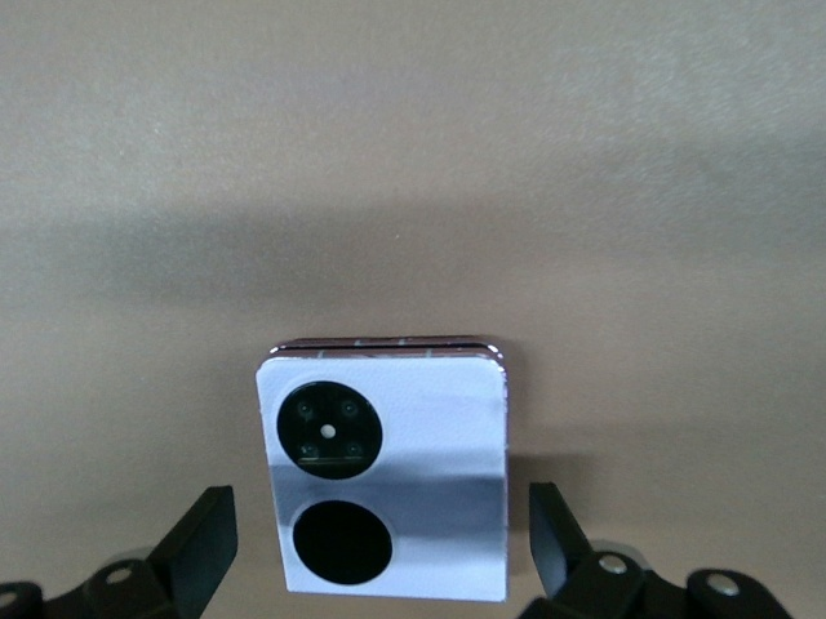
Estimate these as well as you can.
what depth is the phone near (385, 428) at
[A] 14 cm [B] 24 cm [C] 8 cm
-> A
How much should the hand move up or down, in its own frame, to line up with the phone?
[A] up by 3 cm [B] down by 3 cm
-> A
